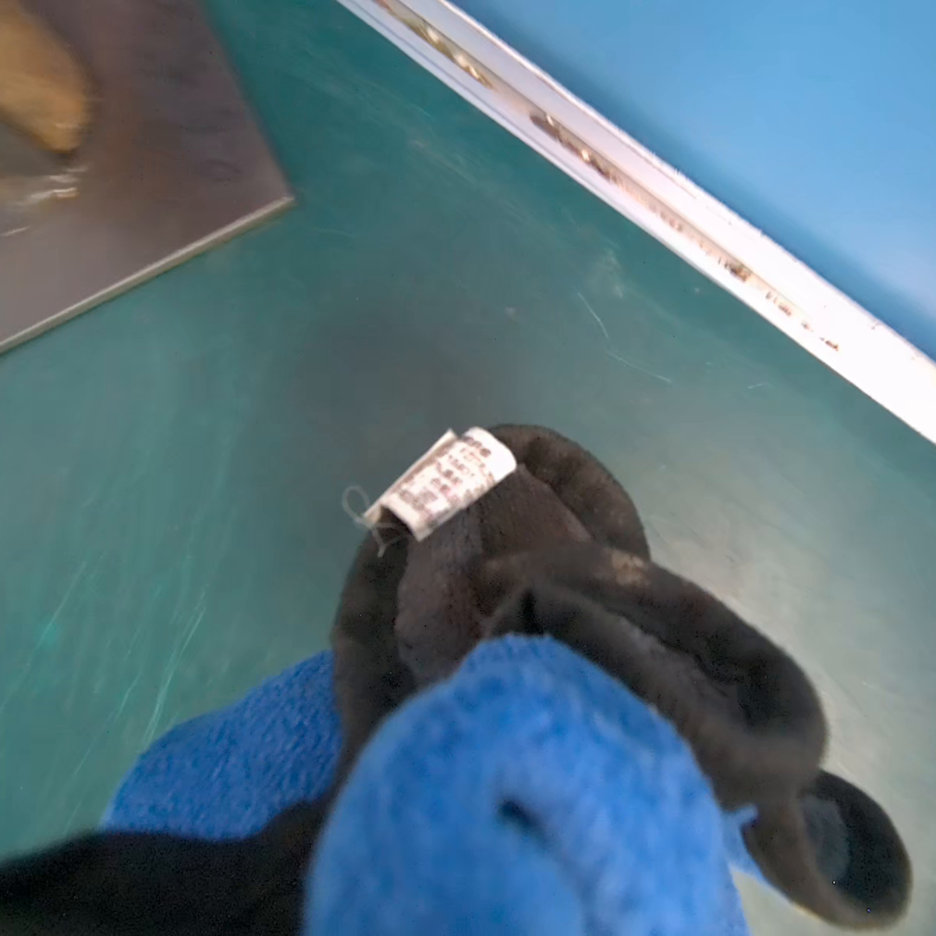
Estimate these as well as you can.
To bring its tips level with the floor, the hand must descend 0.086 metres.
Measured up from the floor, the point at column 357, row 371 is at 0.000 metres.
